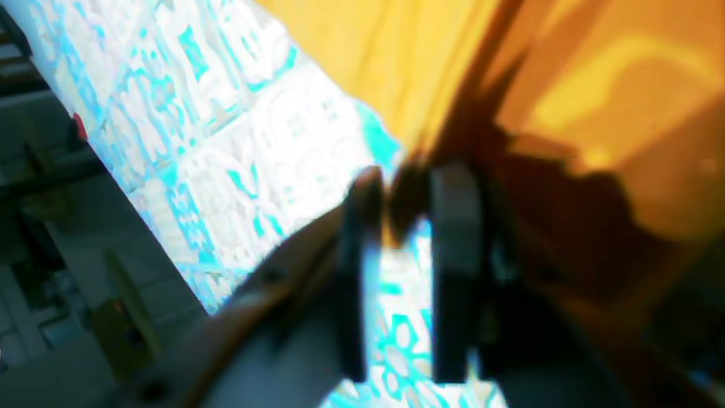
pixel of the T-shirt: x=640, y=48
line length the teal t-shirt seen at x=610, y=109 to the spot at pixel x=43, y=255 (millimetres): not in frame
